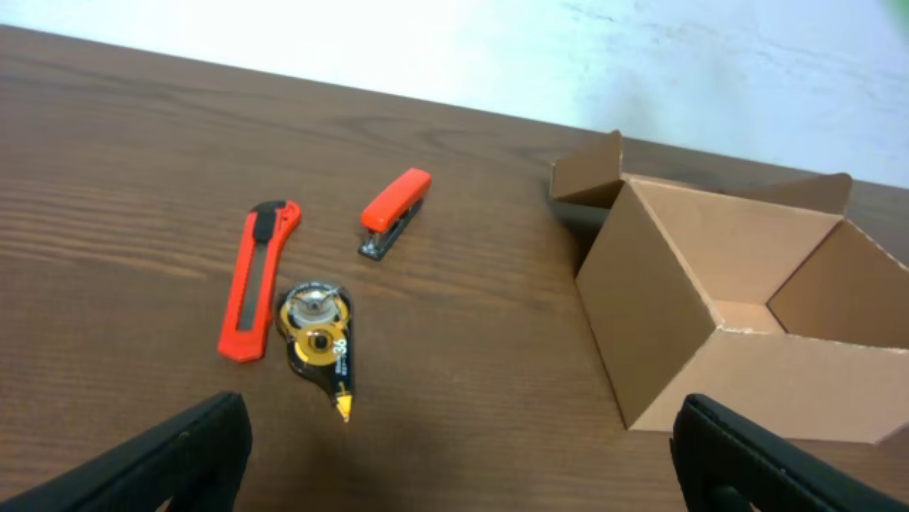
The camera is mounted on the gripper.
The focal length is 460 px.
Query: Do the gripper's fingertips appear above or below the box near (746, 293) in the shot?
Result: below
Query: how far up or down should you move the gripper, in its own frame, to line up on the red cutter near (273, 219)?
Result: down 0.053 m
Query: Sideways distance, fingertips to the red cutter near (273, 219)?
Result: left 0.137 m
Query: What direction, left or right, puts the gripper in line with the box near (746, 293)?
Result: right
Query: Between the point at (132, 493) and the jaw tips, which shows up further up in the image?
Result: the jaw tips
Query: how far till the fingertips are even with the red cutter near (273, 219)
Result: ~0.249 m
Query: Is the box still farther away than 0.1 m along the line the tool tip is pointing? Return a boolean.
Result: true
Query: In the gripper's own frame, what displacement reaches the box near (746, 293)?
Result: right 0.248 m / down 0.129 m / forward 0.269 m
